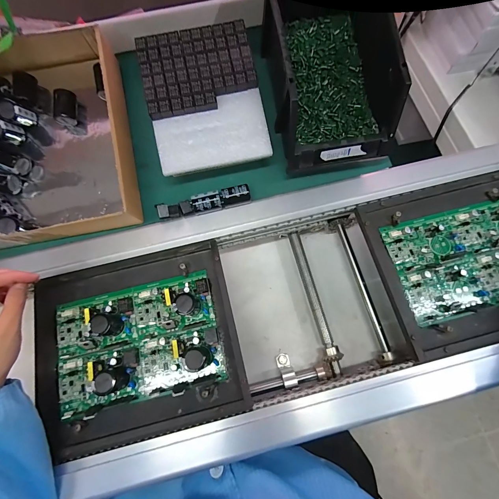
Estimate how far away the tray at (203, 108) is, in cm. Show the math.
Endpoints: (191, 28), (218, 168)
Physical size ≈ 19.8 cm
Size in the image = √((218 − 191)² + (168 − 28)²) = 143 px
Focal length ≈ 280 px
Depth = focal length × physical size / size in the image = 280 × 19.8 / 143 = 38.8 cm
